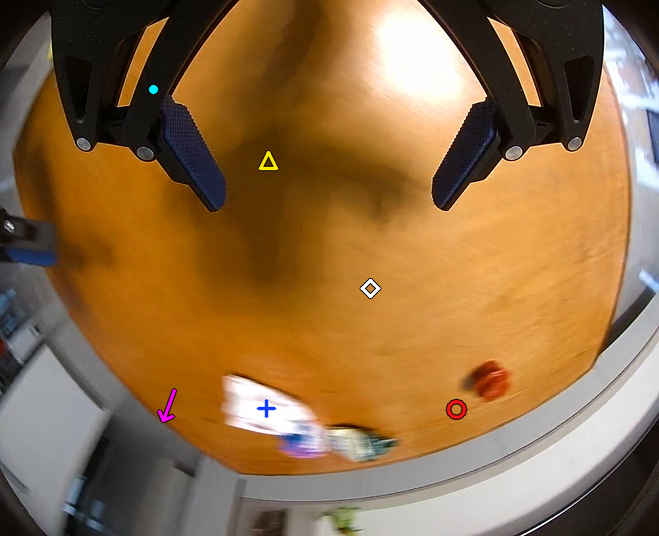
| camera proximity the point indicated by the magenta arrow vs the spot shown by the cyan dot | spot shown by the cyan dot |
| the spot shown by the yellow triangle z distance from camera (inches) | 5.7 |
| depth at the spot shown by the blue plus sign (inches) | 8.2 |
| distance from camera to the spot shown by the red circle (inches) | 10.2 |
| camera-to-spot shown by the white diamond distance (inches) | 7.2 |
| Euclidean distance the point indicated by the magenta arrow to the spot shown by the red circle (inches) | 17.8 |
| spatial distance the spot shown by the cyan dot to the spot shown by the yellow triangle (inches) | 4.3 |
